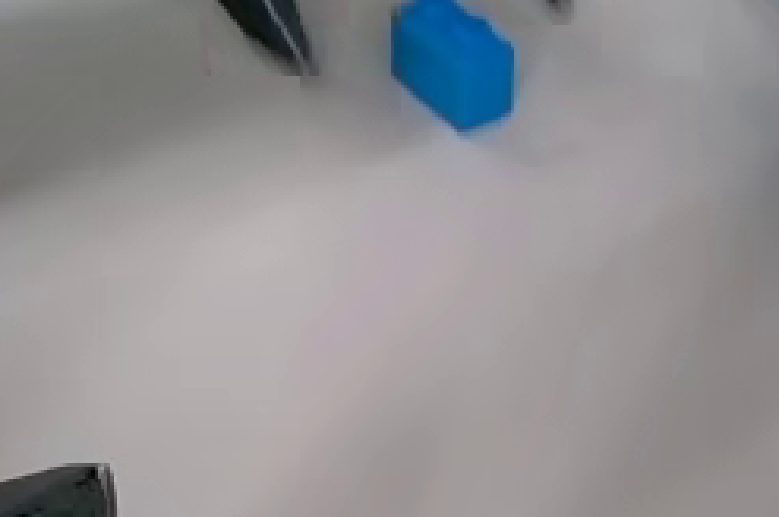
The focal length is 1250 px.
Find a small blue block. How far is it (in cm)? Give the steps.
Pixel: (455, 64)
Edges: (396, 13), (509, 108)
Size in pixels = sqrt((509 - 396)^2 + (108 - 13)^2) = 148 px
Real size: about 3.4 cm
Distance from the camera = focal length * real size / size in pixels = 1250 * 3.4 / 148 = 28.7 cm
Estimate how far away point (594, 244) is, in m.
0.272
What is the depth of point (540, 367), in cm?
24.6
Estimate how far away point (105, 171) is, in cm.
28.2
